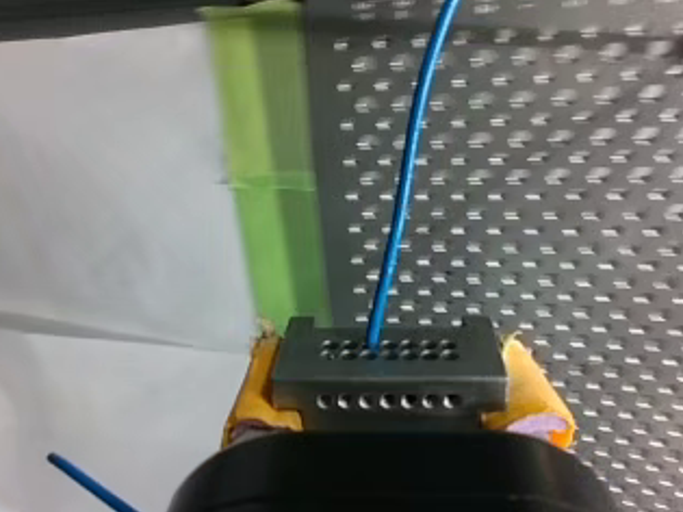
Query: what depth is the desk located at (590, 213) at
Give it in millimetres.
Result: 342 millimetres
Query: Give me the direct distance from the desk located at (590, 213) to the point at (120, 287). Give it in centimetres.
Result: 30.3 centimetres
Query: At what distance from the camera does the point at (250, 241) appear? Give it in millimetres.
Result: 401 millimetres
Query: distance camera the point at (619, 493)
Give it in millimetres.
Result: 412 millimetres
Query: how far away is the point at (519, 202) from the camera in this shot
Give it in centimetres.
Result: 34.6 centimetres
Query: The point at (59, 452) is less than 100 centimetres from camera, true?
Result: Yes
